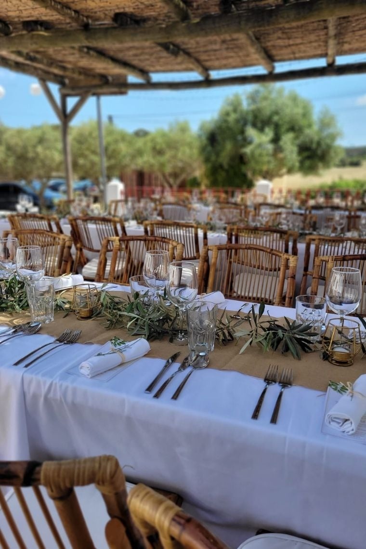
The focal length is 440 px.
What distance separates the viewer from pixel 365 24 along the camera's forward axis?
13.6ft

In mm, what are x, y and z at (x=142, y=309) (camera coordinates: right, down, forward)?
(-144, 124, 1546)

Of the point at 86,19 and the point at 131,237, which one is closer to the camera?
the point at 131,237

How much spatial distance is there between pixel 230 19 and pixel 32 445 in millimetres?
3749

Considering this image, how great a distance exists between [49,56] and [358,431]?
6211 millimetres

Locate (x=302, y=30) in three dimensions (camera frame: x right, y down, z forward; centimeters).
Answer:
(120, -245, 437)

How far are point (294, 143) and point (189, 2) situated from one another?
14.9m

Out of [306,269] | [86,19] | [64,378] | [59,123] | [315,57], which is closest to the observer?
[64,378]

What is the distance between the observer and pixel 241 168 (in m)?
17.8

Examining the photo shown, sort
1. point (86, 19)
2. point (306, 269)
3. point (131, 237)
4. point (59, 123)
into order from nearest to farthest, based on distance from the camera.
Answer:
point (131, 237) → point (306, 269) → point (86, 19) → point (59, 123)

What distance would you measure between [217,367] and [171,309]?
1.22ft

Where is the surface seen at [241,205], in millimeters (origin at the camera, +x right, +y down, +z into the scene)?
(828, -978, 6168)

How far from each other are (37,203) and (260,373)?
41.2ft

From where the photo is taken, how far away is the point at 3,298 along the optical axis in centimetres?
175

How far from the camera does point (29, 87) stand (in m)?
8.17

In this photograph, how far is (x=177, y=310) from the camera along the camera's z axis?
1.54 m

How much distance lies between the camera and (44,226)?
4.23 meters

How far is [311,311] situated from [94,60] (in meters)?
5.53

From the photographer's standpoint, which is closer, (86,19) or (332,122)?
(86,19)

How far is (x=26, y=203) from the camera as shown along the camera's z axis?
593 centimetres

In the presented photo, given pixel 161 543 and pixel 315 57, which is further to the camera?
pixel 315 57

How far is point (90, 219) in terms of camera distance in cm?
354

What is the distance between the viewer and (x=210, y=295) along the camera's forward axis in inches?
68.6
